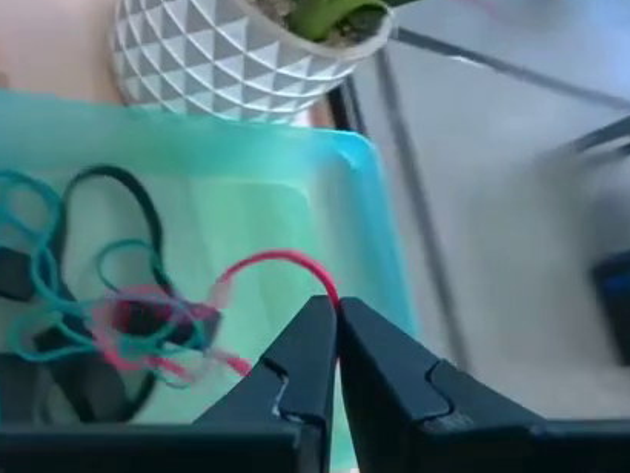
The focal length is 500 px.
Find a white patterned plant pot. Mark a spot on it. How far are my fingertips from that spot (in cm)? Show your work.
Where the fingertips would meet: pixel (347, 324), depth ≈ 10.9 cm
White patterned plant pot: pixel (211, 59), depth ≈ 24.0 cm
Forward = object depth − fingertip depth = 24.0 − 10.9 = 13.1 cm
Right of the fingertips ≈ -5.2 cm
Down from the fingertips ≈ -10.5 cm
Distance = √(forward² + right² + down²) = √(13.1² + (-5.2)² + (-10.5)²) = 17.6 cm
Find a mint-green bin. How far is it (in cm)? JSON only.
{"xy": [258, 186], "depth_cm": 34.4}
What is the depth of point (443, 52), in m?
2.205
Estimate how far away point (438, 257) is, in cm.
177.9
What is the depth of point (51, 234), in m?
0.249
